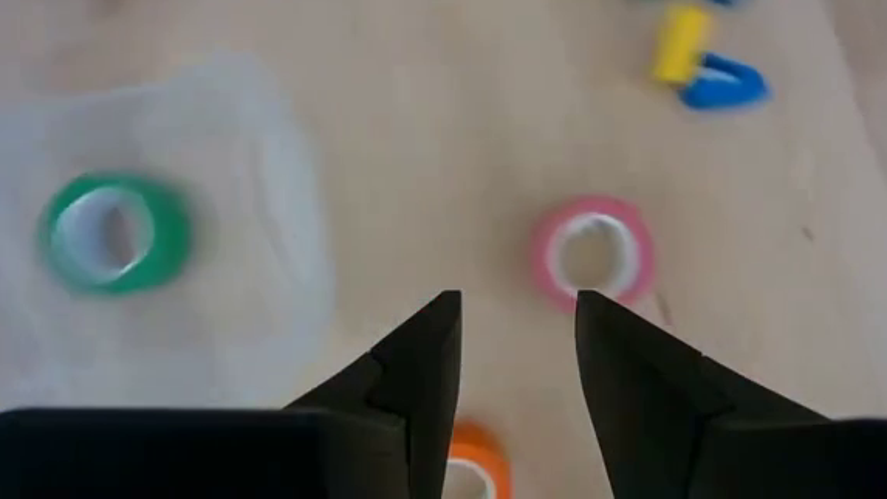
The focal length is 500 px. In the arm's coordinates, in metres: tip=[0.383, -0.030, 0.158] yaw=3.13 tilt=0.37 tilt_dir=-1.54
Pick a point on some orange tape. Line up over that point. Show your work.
Orange tape: at (474, 451)
Going straight down, the gripper lands at: (495, 268)
Offset right in the picture ≈ -0.011 m
Offset up in the picture ≈ -0.091 m
Picture right, in the arm's axes = (cos(yaw), sin(yaw)) = (cos(3.13), sin(3.13)) = (-1.000, 0.012)
Picture up, in the arm's axes = (-sin(yaw), cos(yaw)) = (-0.012, -1.000)
Move = offset right · picture right + offset up · picture up = -0.011 · (-1.000, 0.012) + (-0.091) · (-0.012, -1.000) = (0.012, 0.091) m
Target = tip + move = (0.383, -0.030) + (0.012, 0.091) = (0.395, 0.061) m
Length of the move = √(0.012² + 0.091²) = 0.092 m
Lined up to begin with (within 0.02 m)? 0.092 ≥ 0.02, so no
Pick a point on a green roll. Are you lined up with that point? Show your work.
Green roll: at (106, 265)
Going straight down, the gripper lands at: (495, 268)
Offset right in the picture ≈ -0.202 m
Offset up in the picture ≈ 0.002 m
Picture right, in the arm's axes = (cos(yaw), sin(yaw)) = (cos(3.13), sin(3.13)) = (-1.000, 0.012)
Picture up, in the arm's axes = (-sin(yaw), cos(yaw)) = (-0.012, -1.000)
Move = offset right · picture right + offset up · picture up = -0.202 · (-1.000, 0.012) + 0.002 · (-0.012, -1.000) = (0.202, -0.004) m
Target = tip + move = (0.383, -0.030) + (0.202, -0.004) = (0.585, -0.034) m
Length of the move = √(0.202² + (-0.004)²) = 0.202 m
Lined up (within 0.02 m)? 0.202 ≥ 0.02, so no
